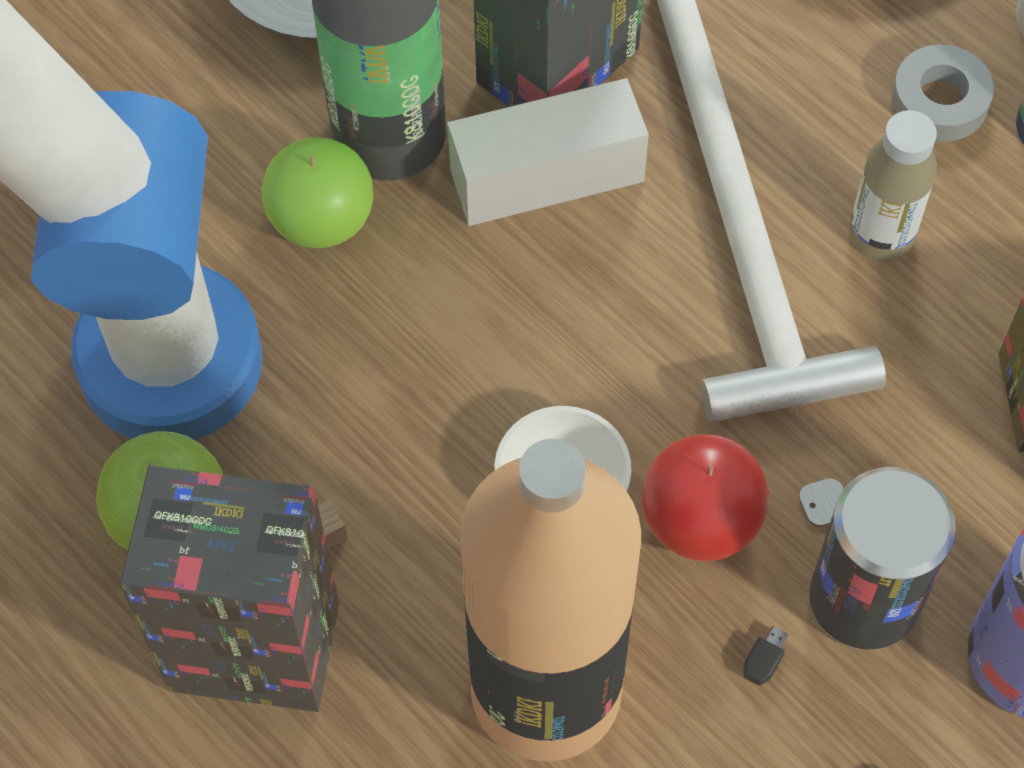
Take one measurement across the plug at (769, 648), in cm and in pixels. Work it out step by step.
True size: about 3.6 cm
Endpoints: (751, 681), (780, 629)
Apparent size = sqrt((780 - 751)^2 + (681 - 629)^2) = 60 px
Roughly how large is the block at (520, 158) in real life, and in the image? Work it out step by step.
True size: about 12.7 cm
Endpoints: (452, 175), (645, 127)
Apparent size = sqrt((645 - 452)^2 + (175 - 127)^2) = 199 px
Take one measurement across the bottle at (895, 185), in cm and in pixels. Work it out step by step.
True size: about 4.2 cm
Endpoints: (862, 175), (928, 195)
Apparent size = sqrt((928 - 862)^2 + (195 - 175)^2) = 69 px
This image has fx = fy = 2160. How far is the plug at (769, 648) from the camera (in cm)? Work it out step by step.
Depth = focal length * true size / apparent size = 2160 * 3.6 / 60 = 129.6 cm
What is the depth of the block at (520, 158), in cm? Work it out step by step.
Depth = focal length * true size / apparent size = 2160 * 12.7 / 199 = 137.8 cm
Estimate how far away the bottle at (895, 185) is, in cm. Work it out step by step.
Depth = focal length * true size / apparent size = 2160 * 4.2 / 69 = 131.5 cm
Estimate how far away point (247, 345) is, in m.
1.318
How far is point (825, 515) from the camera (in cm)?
130.0
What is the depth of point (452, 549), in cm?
129.5
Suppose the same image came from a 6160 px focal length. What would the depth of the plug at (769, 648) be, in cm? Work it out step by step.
Depth = focal length * true size / apparent size = 6160 * 3.6 / 60 = 369.6 cm
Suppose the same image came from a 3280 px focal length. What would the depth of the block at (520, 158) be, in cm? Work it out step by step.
Depth = focal length * true size / apparent size = 3280 * 12.7 / 199 = 209.3 cm
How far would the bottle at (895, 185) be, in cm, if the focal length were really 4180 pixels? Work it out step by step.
Depth = focal length * true size / apparent size = 4180 * 4.2 / 69 = 254.4 cm
